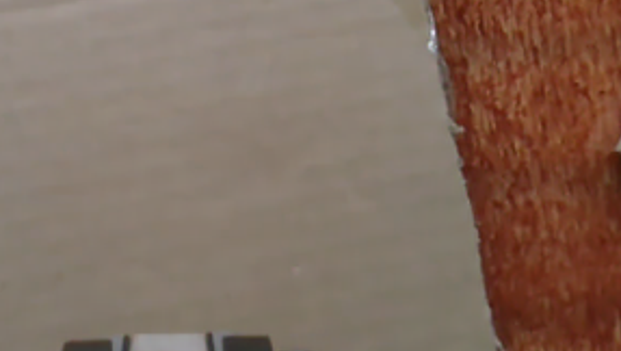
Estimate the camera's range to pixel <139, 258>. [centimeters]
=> Approx. 28.0 centimeters.
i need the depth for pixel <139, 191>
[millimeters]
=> Approx. 279 millimeters.
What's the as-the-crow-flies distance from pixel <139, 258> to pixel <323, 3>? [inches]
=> Approx. 3.6 inches.
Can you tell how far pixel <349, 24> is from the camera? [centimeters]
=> Approx. 29.0 centimeters.
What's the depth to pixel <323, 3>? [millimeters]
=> Approx. 289 millimeters.
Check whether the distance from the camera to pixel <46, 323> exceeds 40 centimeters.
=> No.
